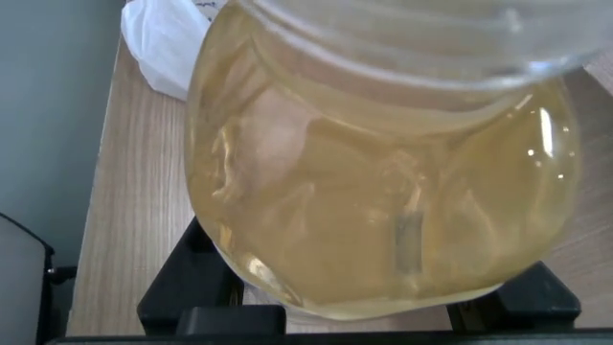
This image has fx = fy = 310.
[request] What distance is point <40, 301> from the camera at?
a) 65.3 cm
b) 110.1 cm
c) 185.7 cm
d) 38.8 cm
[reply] a
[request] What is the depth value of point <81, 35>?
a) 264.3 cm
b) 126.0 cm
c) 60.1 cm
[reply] b
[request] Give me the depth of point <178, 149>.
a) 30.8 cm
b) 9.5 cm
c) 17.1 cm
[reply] a
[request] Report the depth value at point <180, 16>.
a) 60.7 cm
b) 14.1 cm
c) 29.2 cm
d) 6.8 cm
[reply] c
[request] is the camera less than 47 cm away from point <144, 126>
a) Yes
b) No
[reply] a
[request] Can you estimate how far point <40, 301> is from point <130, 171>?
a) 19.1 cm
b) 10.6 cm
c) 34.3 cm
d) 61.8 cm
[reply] d
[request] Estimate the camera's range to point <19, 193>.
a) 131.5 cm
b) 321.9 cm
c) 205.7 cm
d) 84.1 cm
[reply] d
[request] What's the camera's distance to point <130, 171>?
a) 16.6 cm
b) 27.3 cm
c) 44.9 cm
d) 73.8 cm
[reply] b
